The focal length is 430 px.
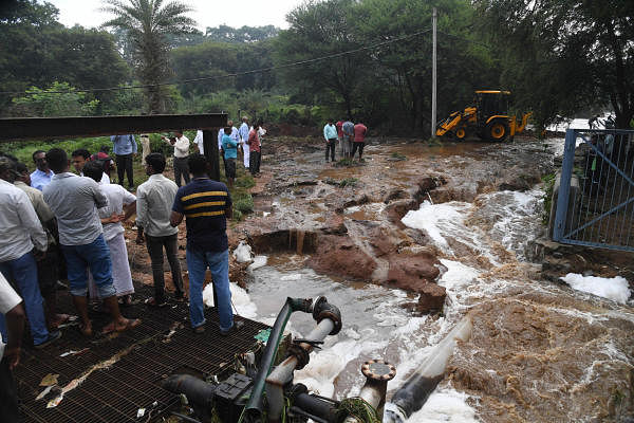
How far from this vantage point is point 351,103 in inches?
1089

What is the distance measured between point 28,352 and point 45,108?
2115 cm

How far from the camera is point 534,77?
1309 cm

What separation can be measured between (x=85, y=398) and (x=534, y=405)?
3.98 m

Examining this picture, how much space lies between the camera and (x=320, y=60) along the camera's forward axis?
25.0m

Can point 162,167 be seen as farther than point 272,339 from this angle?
Yes

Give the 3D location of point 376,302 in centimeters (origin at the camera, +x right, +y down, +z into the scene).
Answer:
(90, 138, 644)

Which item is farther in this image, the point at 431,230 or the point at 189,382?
the point at 431,230

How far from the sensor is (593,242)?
6.58m

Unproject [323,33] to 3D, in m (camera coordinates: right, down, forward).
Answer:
(0.41, -10.65, 25.52)

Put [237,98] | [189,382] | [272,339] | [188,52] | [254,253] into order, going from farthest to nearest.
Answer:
[188,52], [237,98], [254,253], [189,382], [272,339]

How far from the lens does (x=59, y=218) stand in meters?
3.93

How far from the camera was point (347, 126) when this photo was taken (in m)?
15.5

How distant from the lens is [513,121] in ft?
69.1

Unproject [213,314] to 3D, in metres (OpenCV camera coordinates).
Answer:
(-1.15, 1.15, 4.74)

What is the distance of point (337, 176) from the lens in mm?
13211

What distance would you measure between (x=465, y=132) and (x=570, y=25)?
9045mm

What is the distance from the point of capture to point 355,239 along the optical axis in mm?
7969

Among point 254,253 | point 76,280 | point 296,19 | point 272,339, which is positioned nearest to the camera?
point 272,339

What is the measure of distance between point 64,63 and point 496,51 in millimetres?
28321

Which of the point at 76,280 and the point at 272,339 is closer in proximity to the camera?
the point at 272,339

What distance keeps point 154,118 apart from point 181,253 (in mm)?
2370

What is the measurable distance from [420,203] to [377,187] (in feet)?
3.97
